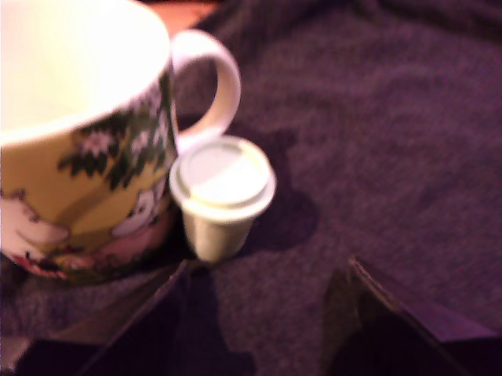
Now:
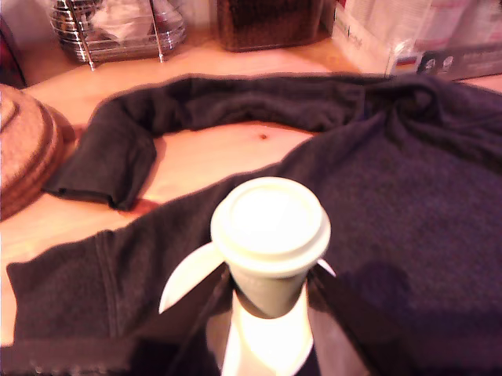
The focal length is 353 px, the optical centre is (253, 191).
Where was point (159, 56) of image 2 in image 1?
out of view
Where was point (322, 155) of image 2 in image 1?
[262, 11]
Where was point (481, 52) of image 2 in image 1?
out of view
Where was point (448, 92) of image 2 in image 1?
out of view
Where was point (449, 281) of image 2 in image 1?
[427, 137]
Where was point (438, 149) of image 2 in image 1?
[419, 19]
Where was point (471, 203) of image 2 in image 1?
[462, 66]
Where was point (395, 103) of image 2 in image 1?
out of view
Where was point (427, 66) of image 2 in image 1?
out of view
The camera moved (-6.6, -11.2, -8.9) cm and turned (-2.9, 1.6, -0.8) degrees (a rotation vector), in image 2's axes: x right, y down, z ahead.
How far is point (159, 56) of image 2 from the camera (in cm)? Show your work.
Same point in image 1: out of view, so can't triangulate
Estimated depth ≈ 45.8 cm
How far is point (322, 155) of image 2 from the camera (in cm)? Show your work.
Same point in image 1: (262, 11)
Lens distortion: small
Corrected for the turn = (262, 11) rotated by (2.9, -1.6, 0.8) degrees = (255, -12)
Shift in y = -12 - 155 = -167 px
Pixels from centre = -12 - 191 = -203 px
Depth = (focal length × move down - pixels from centre × move ahead) / shift = (353 × (-11.2) - (-203) × (-8.9)) / (-167) = (-3953.6 - 1806.7) / (-167) = -5760.3 / (-167) = 34.5 cm
